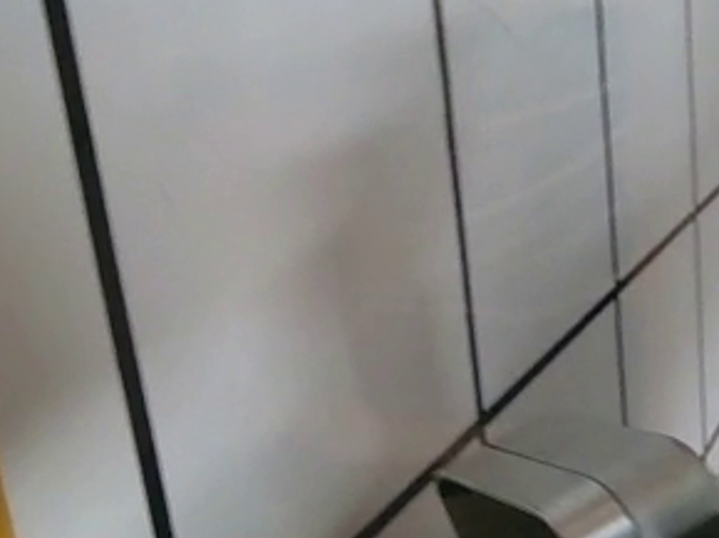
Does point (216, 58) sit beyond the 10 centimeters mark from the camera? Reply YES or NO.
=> YES.
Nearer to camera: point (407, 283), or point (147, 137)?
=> That's point (147, 137).
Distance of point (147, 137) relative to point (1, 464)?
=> Roughly 4.6 centimeters.
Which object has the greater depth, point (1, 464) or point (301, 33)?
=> Probably point (301, 33).
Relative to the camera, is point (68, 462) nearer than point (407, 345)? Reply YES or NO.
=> YES.
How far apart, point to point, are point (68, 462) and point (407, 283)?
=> Looks like 8.9 centimeters.
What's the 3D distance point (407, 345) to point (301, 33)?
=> About 6.4 centimeters, straight-line.
